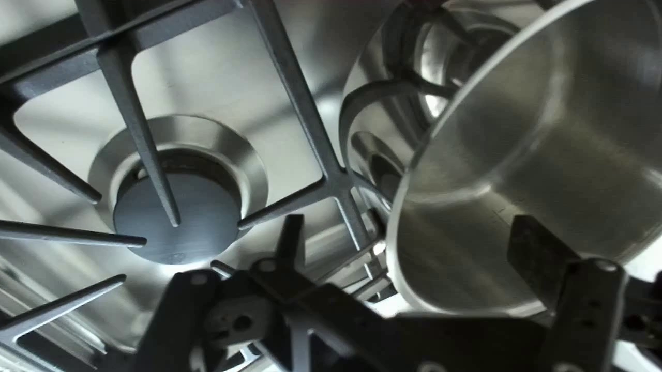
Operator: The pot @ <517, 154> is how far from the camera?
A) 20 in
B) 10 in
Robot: B) 10 in
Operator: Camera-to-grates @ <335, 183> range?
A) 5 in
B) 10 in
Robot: B) 10 in
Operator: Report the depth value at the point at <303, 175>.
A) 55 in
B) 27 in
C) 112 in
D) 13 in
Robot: D) 13 in
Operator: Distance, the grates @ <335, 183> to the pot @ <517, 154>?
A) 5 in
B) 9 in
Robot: A) 5 in
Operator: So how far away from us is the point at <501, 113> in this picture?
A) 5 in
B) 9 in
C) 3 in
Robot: B) 9 in
